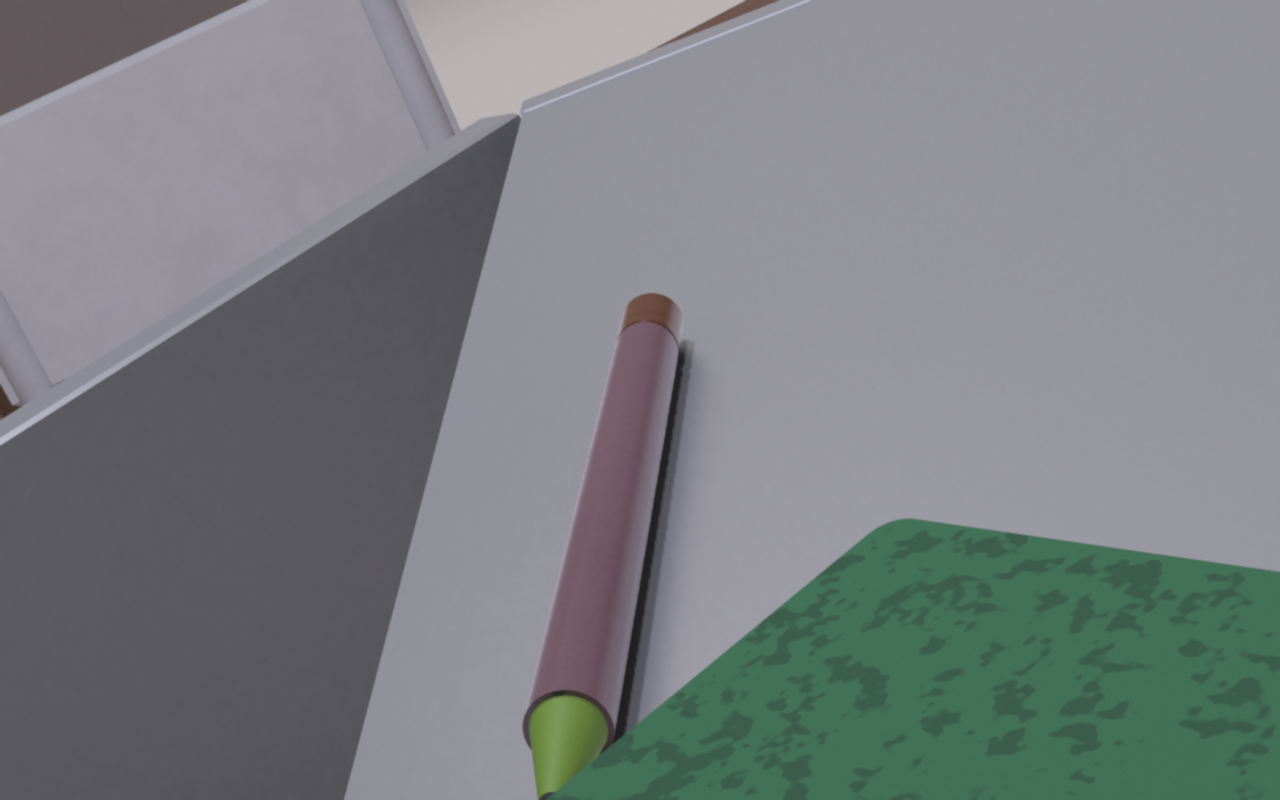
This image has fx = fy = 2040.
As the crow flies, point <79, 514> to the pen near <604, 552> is 21.9 cm.
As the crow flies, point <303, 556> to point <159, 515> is 3.7 cm.
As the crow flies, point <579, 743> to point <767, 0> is 507.1 cm.
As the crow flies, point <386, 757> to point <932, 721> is 9.4 cm.
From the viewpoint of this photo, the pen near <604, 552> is 22.3 cm away.
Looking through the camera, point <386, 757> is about 21.8 cm away.
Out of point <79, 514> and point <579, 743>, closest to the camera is point <579, 743>.
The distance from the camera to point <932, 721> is 13.8 cm.
